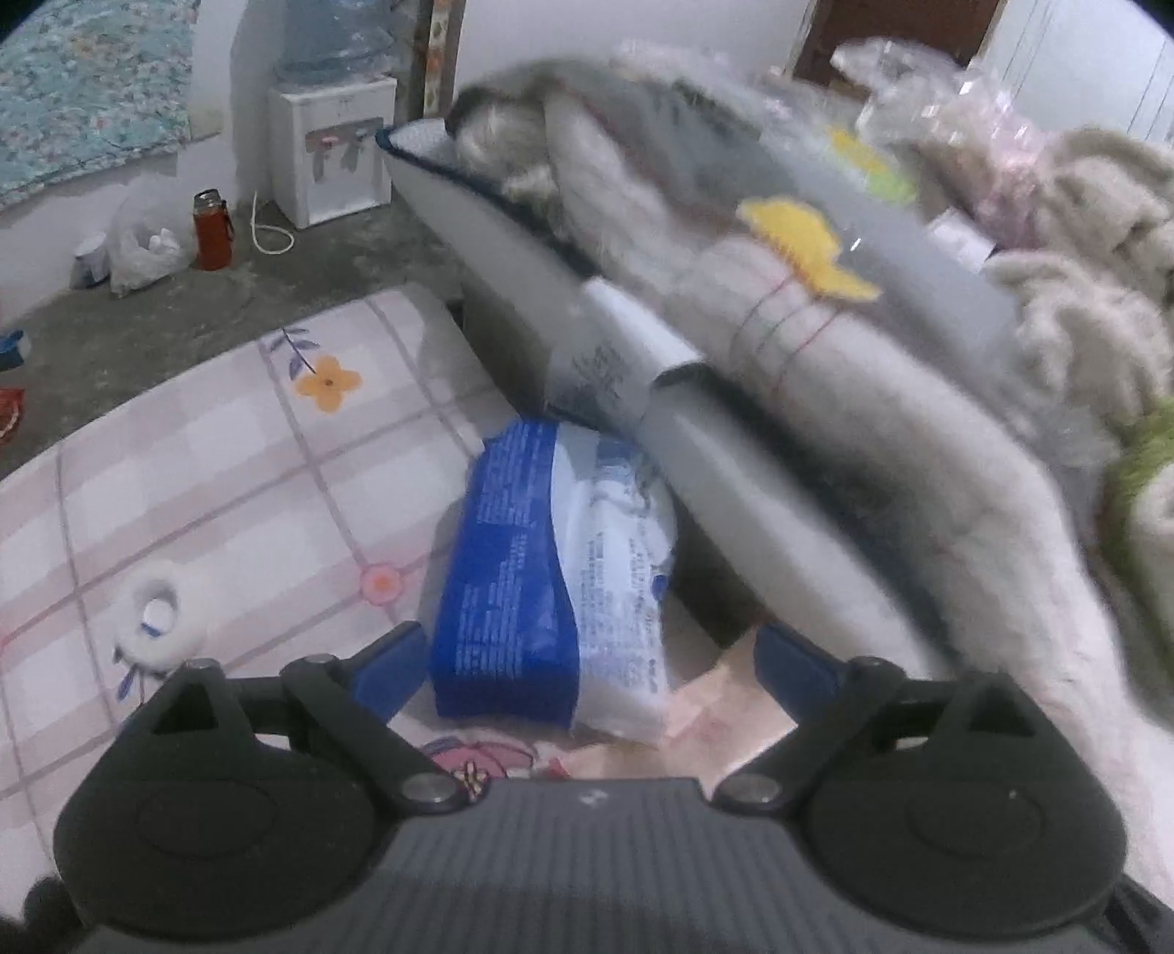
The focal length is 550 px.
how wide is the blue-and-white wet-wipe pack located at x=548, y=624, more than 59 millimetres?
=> Yes
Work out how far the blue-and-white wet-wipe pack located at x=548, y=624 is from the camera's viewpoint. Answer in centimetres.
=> About 18.8 centimetres
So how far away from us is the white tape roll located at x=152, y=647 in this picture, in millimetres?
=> About 179 millimetres
